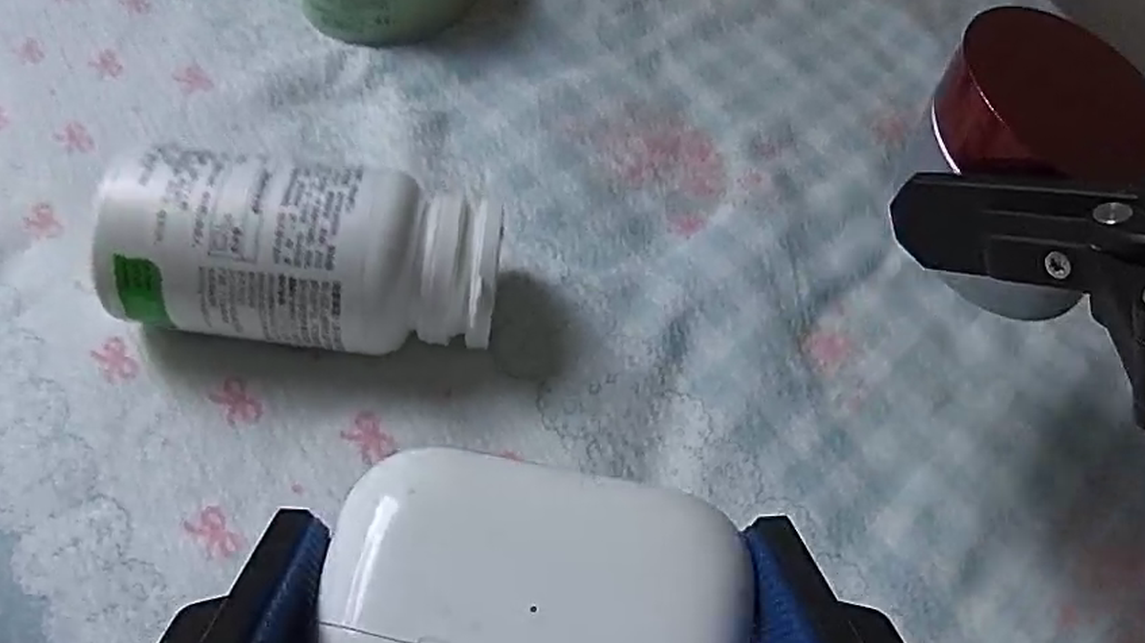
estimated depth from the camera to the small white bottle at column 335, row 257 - 7.6 inches
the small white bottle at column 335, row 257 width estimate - 1.8 inches
